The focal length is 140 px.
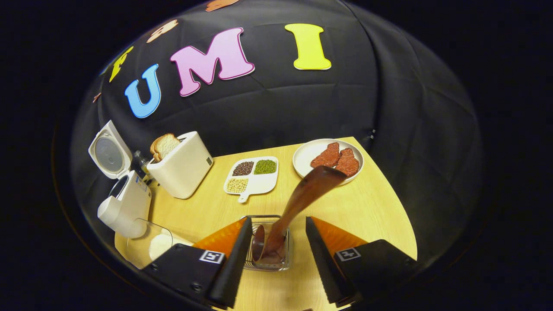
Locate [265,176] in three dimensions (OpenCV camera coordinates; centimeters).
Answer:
(-2.9, 5.3, 37.3)

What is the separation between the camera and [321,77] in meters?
0.445

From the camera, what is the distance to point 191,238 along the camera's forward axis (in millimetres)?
239

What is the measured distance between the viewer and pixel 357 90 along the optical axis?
469 millimetres

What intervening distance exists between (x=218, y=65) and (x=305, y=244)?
686 mm

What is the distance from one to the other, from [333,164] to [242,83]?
464mm

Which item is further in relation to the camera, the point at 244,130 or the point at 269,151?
the point at 244,130

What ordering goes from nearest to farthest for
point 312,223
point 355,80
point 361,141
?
point 312,223
point 355,80
point 361,141

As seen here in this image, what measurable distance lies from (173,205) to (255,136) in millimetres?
470

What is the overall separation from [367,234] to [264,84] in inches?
23.71

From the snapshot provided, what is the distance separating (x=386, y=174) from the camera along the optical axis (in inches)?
22.78

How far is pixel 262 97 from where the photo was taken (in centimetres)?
50.0

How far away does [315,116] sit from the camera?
21.85 inches

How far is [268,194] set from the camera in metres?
0.330

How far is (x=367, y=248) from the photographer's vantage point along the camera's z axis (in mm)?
59

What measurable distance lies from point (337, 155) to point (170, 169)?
473 mm

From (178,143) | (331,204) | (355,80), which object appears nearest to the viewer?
(331,204)

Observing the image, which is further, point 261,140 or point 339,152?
point 261,140

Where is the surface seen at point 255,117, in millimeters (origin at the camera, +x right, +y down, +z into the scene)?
(-86, -195, 552)

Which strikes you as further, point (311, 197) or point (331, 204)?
point (331, 204)

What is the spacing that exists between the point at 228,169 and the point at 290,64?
0.502 m

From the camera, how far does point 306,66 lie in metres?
0.416

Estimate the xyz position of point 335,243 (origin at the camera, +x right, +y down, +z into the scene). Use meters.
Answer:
(0.045, 0.075, 0.081)
